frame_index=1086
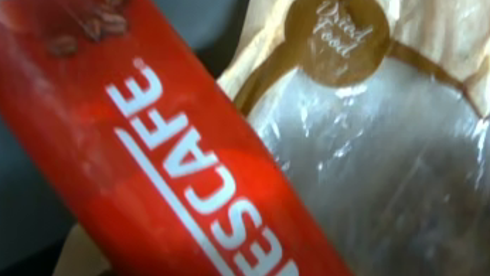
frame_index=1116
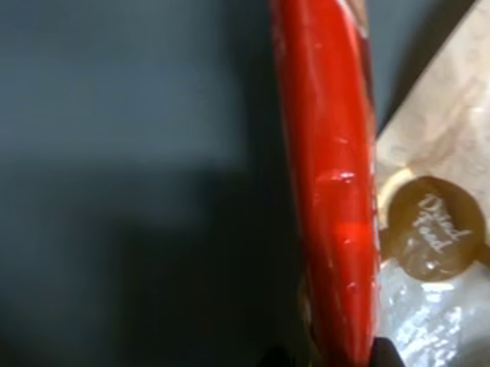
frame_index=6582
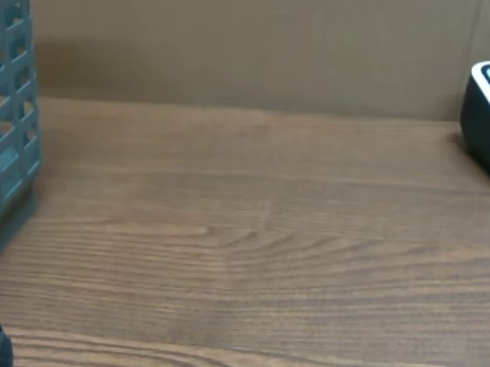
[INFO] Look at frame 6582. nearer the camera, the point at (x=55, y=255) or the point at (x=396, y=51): the point at (x=55, y=255)
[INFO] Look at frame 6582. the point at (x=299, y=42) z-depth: 577 millimetres
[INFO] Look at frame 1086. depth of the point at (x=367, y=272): 107 millimetres
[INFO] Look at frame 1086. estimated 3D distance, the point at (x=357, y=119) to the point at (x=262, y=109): 22 millimetres
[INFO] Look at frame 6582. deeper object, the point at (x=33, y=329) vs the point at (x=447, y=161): the point at (x=447, y=161)
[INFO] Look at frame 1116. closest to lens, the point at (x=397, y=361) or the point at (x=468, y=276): the point at (x=397, y=361)
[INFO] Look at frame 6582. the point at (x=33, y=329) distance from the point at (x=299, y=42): 418 millimetres
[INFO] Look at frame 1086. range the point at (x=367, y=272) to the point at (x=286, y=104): 44 millimetres
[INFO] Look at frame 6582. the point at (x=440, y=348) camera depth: 299 millimetres
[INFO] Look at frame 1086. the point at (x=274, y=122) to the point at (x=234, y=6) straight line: 28 millimetres
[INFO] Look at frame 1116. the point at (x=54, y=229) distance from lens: 100 millimetres
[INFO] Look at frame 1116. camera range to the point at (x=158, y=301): 105 millimetres
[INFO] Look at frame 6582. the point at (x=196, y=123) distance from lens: 579 millimetres
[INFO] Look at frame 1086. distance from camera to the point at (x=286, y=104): 103 millimetres
